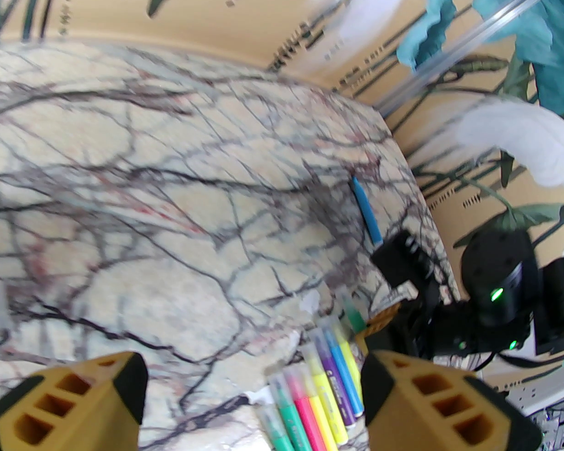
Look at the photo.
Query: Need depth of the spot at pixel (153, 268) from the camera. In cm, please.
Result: 23.5 cm
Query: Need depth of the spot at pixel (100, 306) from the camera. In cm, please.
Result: 19.4 cm
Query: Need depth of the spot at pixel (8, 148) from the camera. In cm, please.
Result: 17.6 cm
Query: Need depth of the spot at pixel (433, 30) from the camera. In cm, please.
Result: 52.7 cm
